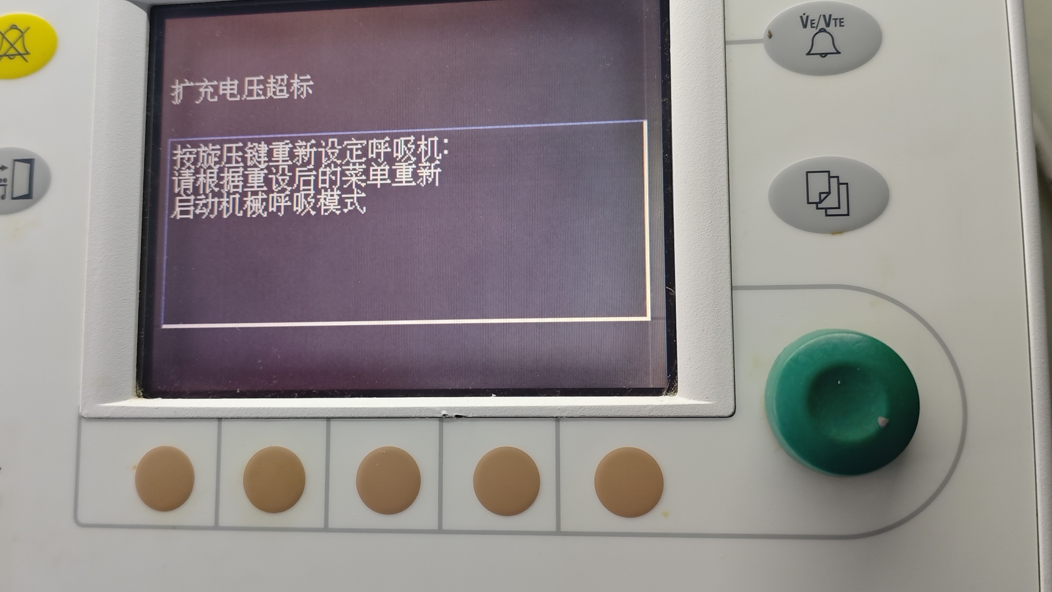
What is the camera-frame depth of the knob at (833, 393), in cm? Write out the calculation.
Edges: (765, 402), (919, 402)
Actual span across the view ~ 3.0 cm
Span in pixels = 919 - 765 = 154 px
Focal length ~ 1160 px
Distance = focal length * actual span / span in pixels = 1160 * 3.0 / 154 = 22.6 cm
